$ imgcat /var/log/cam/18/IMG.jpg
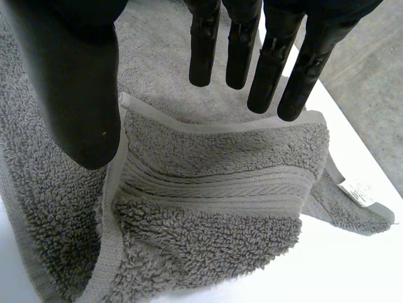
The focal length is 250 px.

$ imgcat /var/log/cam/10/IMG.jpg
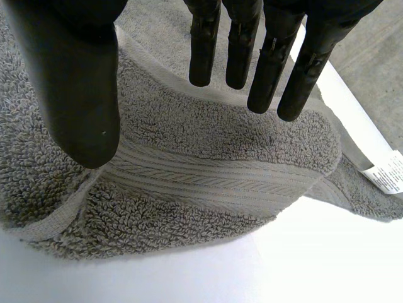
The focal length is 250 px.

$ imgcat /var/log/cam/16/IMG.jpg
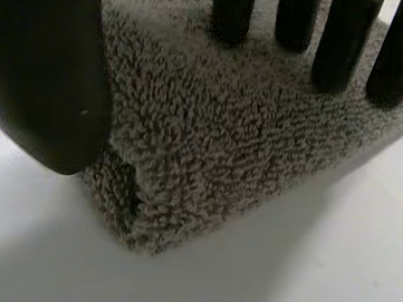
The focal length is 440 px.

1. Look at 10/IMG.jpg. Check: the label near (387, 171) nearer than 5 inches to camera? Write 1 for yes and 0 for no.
0
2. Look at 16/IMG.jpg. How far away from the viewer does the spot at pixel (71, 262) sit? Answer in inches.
about 5.1 inches
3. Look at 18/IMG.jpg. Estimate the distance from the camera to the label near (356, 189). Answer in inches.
about 10.8 inches
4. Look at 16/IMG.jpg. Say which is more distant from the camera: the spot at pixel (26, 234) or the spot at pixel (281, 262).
the spot at pixel (281, 262)
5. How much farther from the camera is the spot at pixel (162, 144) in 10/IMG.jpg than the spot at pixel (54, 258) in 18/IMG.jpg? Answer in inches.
1.6 inches
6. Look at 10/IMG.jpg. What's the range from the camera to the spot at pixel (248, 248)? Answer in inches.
about 6.4 inches
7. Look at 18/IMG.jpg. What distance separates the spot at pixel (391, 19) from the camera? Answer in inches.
about 21.1 inches
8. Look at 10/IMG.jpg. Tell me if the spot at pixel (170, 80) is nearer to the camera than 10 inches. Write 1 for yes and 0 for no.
1
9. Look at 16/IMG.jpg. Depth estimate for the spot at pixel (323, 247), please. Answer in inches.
about 6.5 inches
